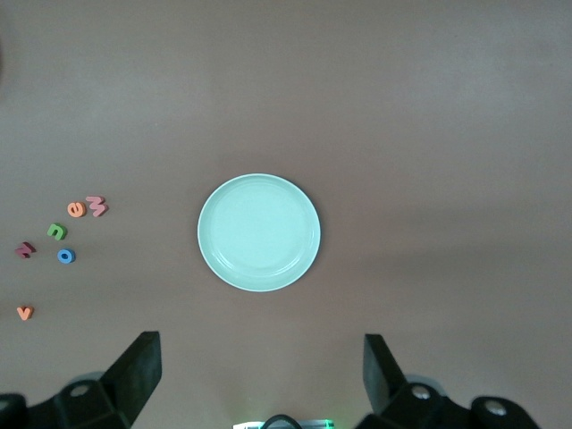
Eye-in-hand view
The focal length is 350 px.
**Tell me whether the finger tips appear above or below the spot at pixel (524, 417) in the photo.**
above

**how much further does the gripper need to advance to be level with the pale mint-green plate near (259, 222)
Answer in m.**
0.416 meters

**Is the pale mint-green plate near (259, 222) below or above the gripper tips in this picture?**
above

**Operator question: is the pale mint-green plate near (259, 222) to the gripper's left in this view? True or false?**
true

